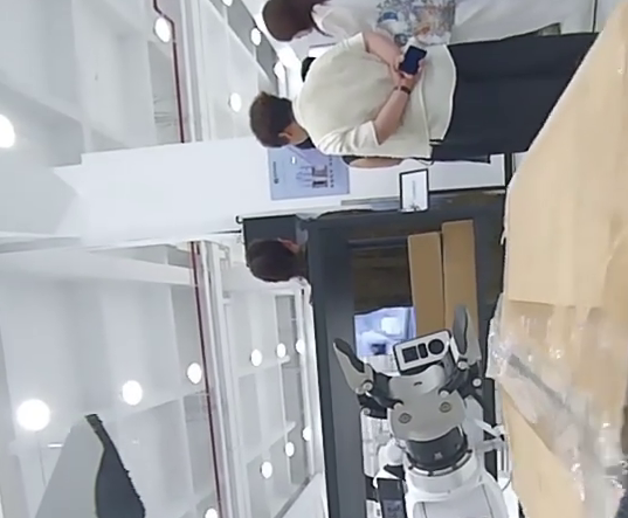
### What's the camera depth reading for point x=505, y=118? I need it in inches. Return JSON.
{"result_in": 81.0}

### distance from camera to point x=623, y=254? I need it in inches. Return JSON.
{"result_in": 5.6}

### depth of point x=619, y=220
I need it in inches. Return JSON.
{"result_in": 5.8}

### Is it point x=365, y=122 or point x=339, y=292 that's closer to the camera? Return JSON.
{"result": "point x=339, y=292"}

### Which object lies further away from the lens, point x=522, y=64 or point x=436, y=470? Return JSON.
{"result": "point x=522, y=64"}

